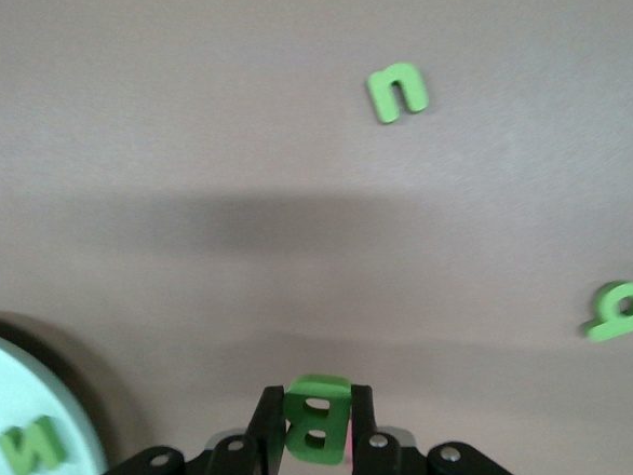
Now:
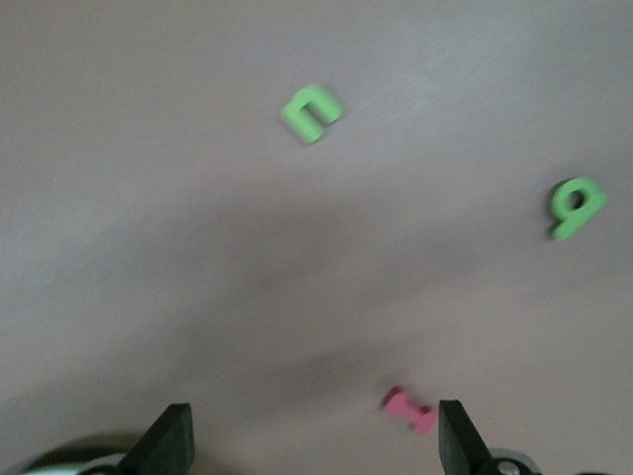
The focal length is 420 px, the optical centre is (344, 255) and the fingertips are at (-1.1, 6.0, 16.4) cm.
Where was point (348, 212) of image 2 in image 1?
[387, 210]
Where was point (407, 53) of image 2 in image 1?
[524, 77]
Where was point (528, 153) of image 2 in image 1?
[600, 236]
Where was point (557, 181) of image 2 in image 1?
[616, 278]
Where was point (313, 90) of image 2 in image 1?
[408, 69]
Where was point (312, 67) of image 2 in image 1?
[419, 47]
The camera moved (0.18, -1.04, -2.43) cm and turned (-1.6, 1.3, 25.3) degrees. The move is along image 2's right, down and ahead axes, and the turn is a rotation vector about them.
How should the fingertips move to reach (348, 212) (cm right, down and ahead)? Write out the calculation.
Same point in image 1: (387, 210)
Lens distortion: small
Corrected for the turn = (387, 210) rotated by (1.6, -1.3, -25.3) degrees = (352, 187)
Disparity in y = 187 - 212 = -25 px
Pixels from centre = 187 - 255 = -68 px
Depth = (focal length · move down - pixels from centre · move ahead) / disparity = (420 · (-1.04) - (-68) · (-2.43)) / (-25) = (-436.8 - 165.24) / (-25) = -602.04 / (-25) = 24.1 cm
Right of the camera = (x - centre x) · depth / focal length = (348 - 344) · 24.1 / 420 = 0.2 cm
Down from the camera = (y - centre y) · depth / focal length = (212 - 255) · 24.1 / 420 = -2.5 cm
Offset = (right, down, depth) - fingertips = (0.2, -2.5, 24.1) - (-1.1, 6.0, 16.4) = (1.3, -8.5, 7.7) cm
Is that point where the fingertips would close? no
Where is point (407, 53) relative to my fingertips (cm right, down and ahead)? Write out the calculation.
Same point in image 1: (524, 77)
Lens distortion: small
Corrected for the turn = (524, 77) rotated by (1.6, -1.3, -25.3) degrees = (419, 6)
Disparity in y = 6 - 53 = -47 px
Pixels from centre = 6 - 255 = -249 px
Depth = (focal length · move down - pixels from centre · move ahead) / disparity = (420 · (-1.04) - (-249) · (-2.43)) / (-47) = (-436.8 - 605.07) / (-47) = -1041.87 / (-47) = 22.2 cm
Right of the camera ≈ 3.4 cm
Down from the camera ≈ -10.8 cm
Offset = (right, down, depth) - fingertips = (3.4, -10.8, 22.2) - (-1.1, 6.0, 16.4) = (4.5, -16.8, 5.8) cm
Is that point where the fingertips would close? no
